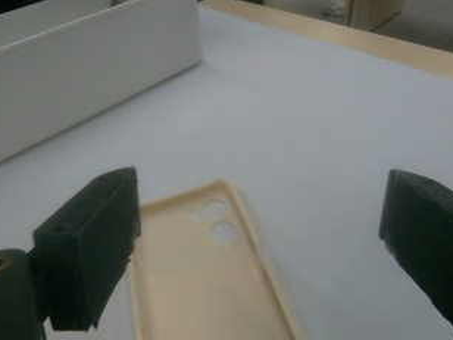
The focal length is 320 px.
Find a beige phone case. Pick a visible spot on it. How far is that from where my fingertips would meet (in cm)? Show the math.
Where the fingertips would meet: at (255, 188), depth ≈ 11.2 cm
Beige phone case: at (208, 296), depth ≈ 18.5 cm
Ahead = object depth - fingertip depth = 18.5 - 11.2 = 7.3 cm
Right of the fingertips ≈ -2.1 cm
Down from the fingertips ≈ 6.8 cm
Total distance = sqrt(ahead^2 + right^2 + down^2) = sqrt(7.3^2 + (-2.1)^2 + 6.8^2) = 10.2 cm
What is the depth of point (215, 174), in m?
0.26
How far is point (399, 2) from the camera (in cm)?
189.5
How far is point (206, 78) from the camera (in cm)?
35.8
